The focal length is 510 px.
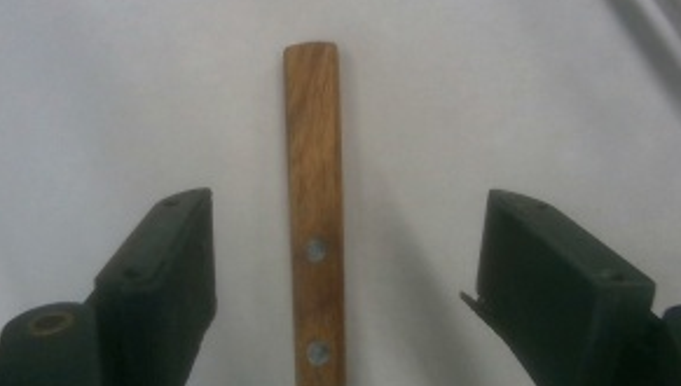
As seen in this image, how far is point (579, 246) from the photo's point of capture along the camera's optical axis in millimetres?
82

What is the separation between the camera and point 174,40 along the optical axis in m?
0.161

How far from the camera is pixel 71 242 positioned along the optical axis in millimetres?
153

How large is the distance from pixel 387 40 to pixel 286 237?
68 mm

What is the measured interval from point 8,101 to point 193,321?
124mm

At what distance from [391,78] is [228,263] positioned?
7.5 centimetres

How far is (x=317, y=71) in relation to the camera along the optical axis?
0.147 meters

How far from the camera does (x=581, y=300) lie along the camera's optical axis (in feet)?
0.244

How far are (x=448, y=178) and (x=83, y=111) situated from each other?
11.7cm

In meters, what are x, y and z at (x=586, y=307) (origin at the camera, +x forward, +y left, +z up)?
(0.073, -0.034, -0.016)

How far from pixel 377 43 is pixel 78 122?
99 millimetres

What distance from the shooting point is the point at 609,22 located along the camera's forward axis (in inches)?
6.10

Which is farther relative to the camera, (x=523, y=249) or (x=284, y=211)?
(x=284, y=211)

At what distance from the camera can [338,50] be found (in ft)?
0.517

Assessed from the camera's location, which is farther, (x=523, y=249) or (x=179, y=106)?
(x=179, y=106)

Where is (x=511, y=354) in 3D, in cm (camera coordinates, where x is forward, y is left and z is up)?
(14.3, -4.6, -4.4)

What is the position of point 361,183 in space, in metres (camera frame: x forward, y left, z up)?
(0.152, -0.006, 0.003)

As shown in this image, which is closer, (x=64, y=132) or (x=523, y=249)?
(x=523, y=249)

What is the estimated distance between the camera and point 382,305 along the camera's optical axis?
147 millimetres

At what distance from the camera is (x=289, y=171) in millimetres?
144

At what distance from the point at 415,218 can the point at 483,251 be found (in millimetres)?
41
